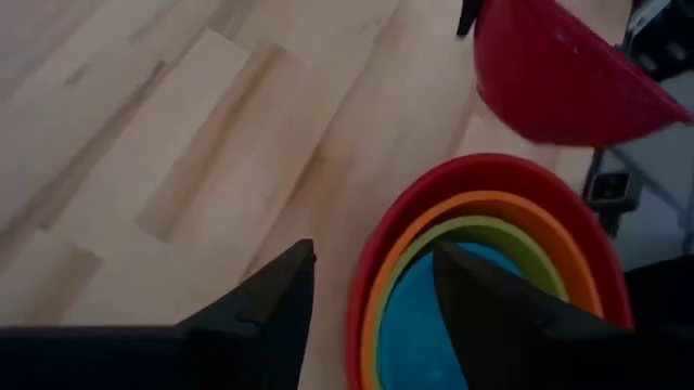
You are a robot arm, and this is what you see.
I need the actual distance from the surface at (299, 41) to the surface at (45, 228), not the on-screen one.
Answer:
about 25.3 centimeters
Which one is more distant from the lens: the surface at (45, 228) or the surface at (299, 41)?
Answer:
the surface at (299, 41)
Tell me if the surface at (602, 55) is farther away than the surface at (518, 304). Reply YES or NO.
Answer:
YES
